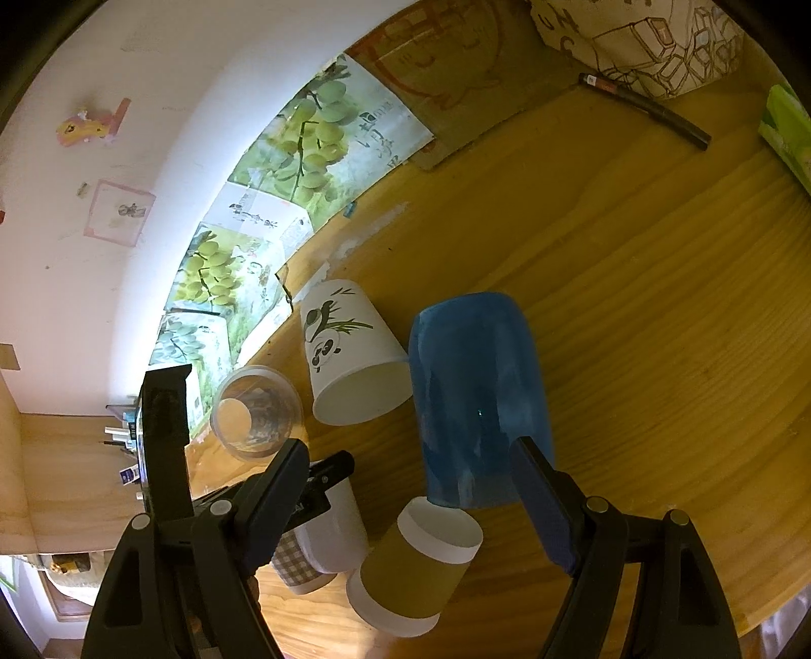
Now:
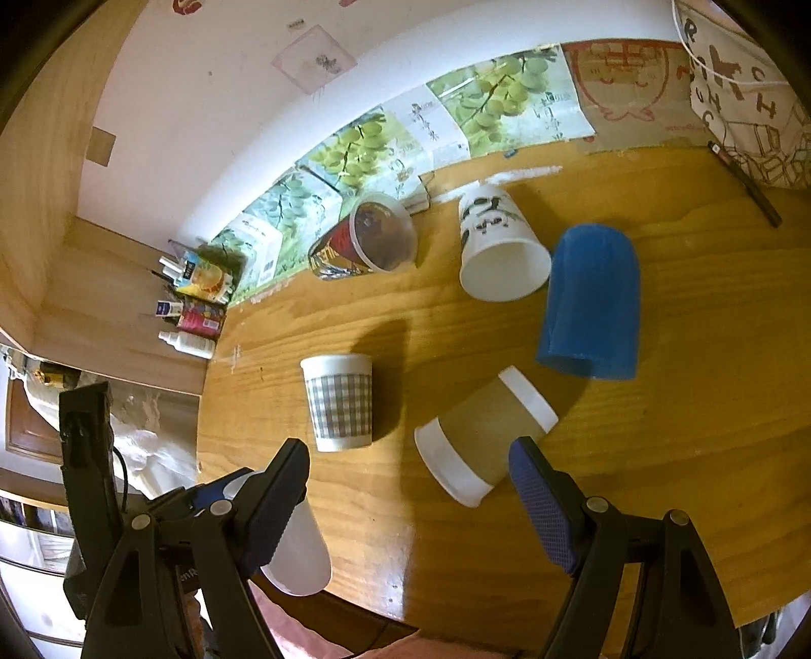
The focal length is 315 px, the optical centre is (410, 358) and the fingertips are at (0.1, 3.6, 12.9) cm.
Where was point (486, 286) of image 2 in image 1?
[349, 414]
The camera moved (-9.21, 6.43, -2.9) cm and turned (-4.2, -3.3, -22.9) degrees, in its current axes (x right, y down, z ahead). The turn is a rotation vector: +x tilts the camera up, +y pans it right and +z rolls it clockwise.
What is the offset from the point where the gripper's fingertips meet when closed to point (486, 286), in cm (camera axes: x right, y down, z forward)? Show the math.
Same point in image 1: (349, 414)
Lens distortion: small
Corrected for the turn = (349, 414) rotated by (4.2, 3.3, 22.9) degrees = (355, 367)
Parallax in x = 355 − 486 = -131 px
Pixels from centre = 355 − 410 = -55 px
Depth = (focal length × move right − pixels from centre × move ahead) / parallax = (315 × (-9.21) − (-55) × (-2.9)) / (-131) = (-2901.15 − 159.5) / (-131) = -3060.65 / (-131) = 23.4 cm
Right of the camera ≈ 5.9 cm
Down from the camera ≈ -5.6 cm
Offset = (right, down, depth) − fingertips = (5.9, -5.6, 23.4) − (0.1, 3.6, 12.9) = (5.8, -9.2, 10.5) cm
Would closing now pinch that exact spot? no
